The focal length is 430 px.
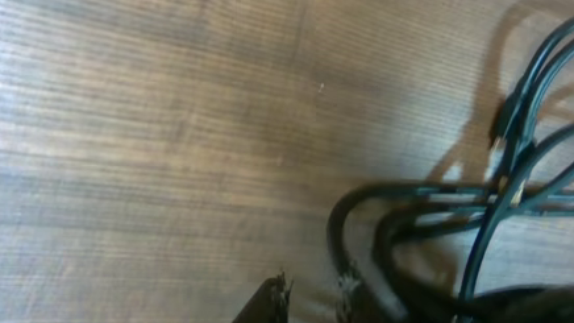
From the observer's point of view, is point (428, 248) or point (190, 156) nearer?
point (190, 156)

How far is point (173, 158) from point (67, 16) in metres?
0.055

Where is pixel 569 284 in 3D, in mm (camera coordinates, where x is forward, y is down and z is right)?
(232, 70, 161)

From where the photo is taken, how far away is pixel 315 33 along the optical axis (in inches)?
6.37

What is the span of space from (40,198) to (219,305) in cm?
7.2

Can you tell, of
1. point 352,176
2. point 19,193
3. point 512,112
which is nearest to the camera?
point 19,193

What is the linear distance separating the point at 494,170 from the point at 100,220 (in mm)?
173

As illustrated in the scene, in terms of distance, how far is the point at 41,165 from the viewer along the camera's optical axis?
14.0 centimetres

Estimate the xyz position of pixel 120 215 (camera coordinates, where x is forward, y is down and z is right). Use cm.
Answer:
(15.0, 1.8, -5.6)

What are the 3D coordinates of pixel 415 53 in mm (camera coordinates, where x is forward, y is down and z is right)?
(177, -46, 55)

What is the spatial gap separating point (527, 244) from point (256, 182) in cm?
15.2

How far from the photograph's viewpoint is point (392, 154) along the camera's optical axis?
181mm

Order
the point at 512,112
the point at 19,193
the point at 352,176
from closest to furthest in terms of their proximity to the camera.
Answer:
the point at 19,193
the point at 352,176
the point at 512,112

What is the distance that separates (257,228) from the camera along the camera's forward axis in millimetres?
166

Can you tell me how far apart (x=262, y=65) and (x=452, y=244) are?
0.123 metres

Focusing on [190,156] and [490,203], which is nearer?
[190,156]

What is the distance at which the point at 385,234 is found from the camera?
185mm

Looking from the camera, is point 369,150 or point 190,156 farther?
point 369,150

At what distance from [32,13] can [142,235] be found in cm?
7.8

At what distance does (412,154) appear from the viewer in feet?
0.605

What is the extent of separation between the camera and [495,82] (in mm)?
194

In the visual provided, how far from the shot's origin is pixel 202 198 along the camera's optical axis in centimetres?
15.8

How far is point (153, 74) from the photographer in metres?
0.146
